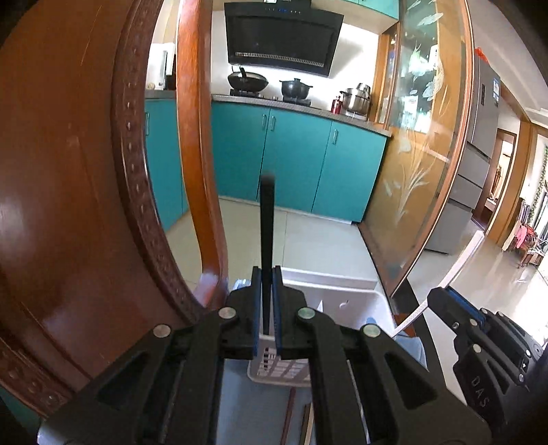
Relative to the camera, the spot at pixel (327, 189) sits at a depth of 1.52 m.
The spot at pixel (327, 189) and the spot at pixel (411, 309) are 1.03 m apart.
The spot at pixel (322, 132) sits 1.32 m from the camera.
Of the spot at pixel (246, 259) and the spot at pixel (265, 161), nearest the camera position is the spot at pixel (246, 259).
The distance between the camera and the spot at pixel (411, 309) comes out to 0.90 m.
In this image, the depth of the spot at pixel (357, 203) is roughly 1.54 m.
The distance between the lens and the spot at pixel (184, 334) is 0.07 m.
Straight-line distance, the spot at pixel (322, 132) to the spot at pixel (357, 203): 0.62 m.
